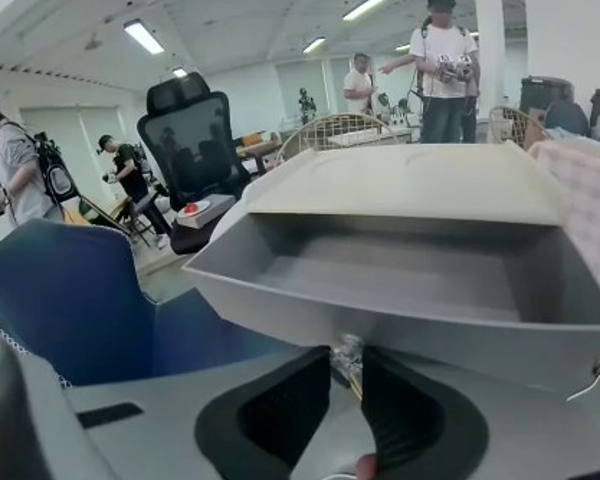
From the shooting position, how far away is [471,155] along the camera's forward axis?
0.437ft

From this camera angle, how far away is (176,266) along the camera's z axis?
6.404ft

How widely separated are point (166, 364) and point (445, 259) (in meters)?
0.586

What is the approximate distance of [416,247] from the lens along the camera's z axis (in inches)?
5.89

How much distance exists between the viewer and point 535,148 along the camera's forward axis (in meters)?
0.378

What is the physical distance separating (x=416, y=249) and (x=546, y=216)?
0.303ft

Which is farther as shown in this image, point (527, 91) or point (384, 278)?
point (527, 91)

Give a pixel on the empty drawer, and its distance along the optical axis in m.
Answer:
(396, 269), 0.144 m

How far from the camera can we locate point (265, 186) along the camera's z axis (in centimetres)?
18.6

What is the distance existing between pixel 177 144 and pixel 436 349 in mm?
1419

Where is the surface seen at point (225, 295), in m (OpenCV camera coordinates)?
(-0.048, 0.034, 0.137)

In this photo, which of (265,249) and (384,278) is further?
(265,249)

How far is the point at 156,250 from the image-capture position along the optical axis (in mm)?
2779

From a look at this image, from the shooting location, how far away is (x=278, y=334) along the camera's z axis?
133 mm

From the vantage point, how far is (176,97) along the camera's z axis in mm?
1060

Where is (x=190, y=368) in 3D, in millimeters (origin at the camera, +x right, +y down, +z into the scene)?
(-244, 267, 419)

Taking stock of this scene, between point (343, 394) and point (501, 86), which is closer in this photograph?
point (343, 394)

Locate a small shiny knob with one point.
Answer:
[348,349]

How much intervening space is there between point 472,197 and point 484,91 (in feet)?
10.059
